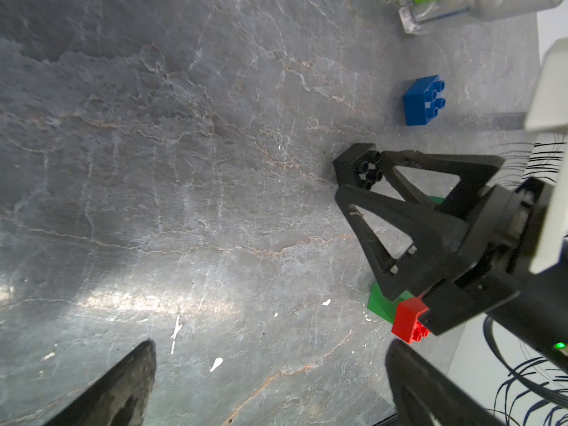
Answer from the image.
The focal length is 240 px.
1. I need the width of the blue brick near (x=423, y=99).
39 mm.
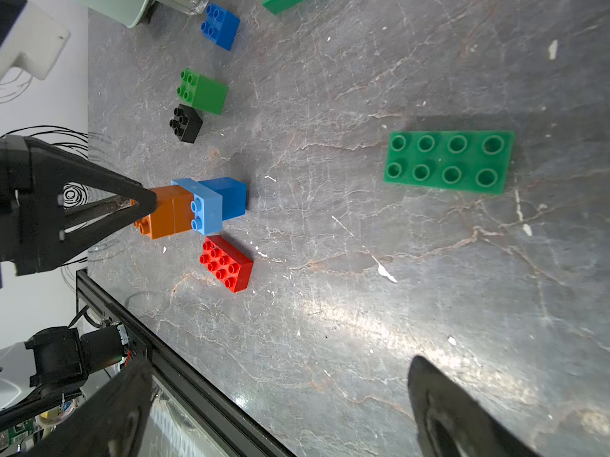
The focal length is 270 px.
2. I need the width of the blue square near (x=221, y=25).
36 mm.
